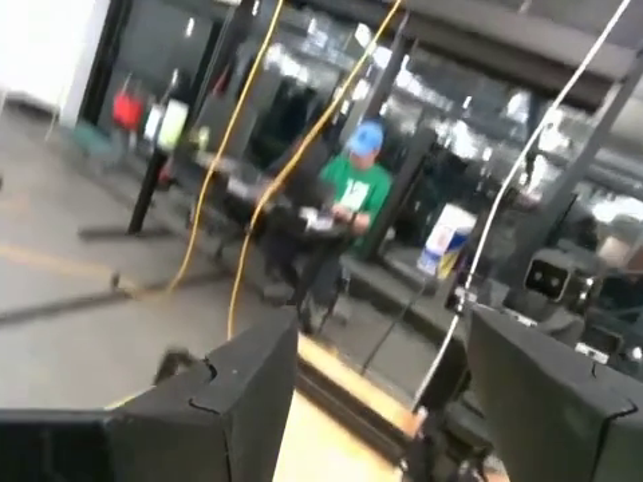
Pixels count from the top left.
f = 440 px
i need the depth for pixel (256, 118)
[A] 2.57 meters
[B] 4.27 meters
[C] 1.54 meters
B
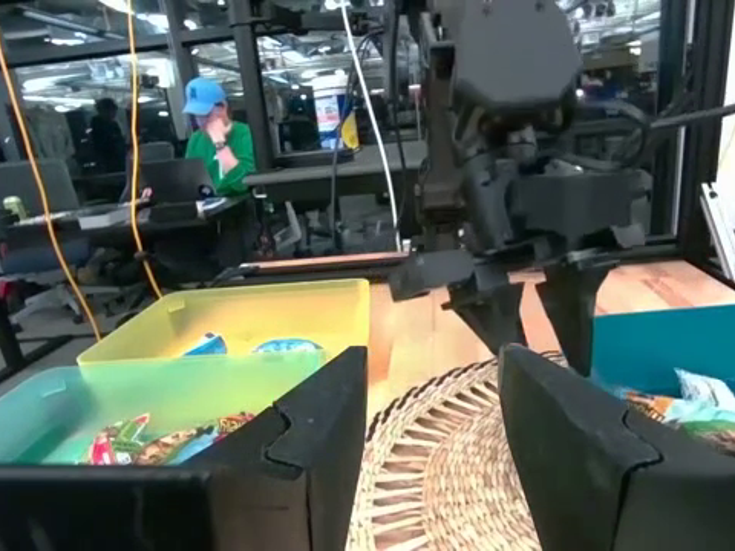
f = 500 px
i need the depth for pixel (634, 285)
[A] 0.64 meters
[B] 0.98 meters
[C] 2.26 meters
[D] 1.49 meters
A
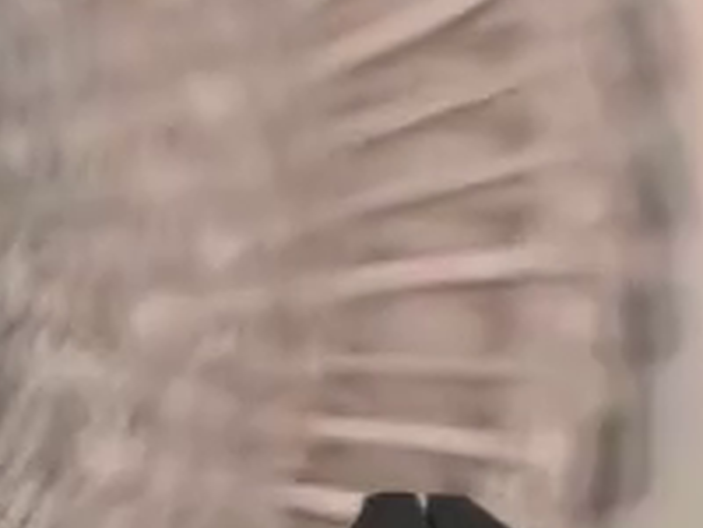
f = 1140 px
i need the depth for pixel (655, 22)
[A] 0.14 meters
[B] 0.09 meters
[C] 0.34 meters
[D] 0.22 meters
D
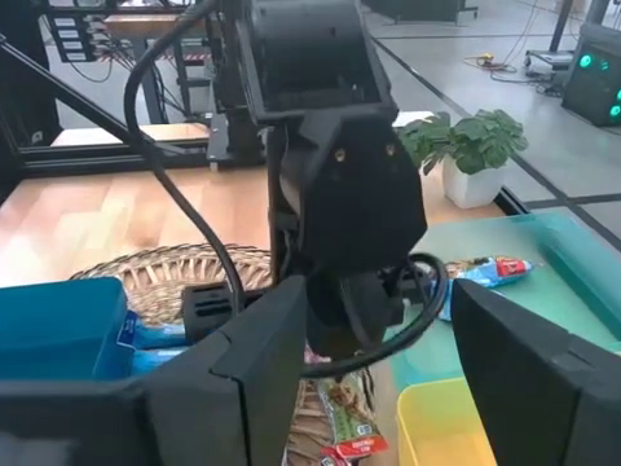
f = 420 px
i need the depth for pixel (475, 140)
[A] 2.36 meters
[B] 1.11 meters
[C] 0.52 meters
C
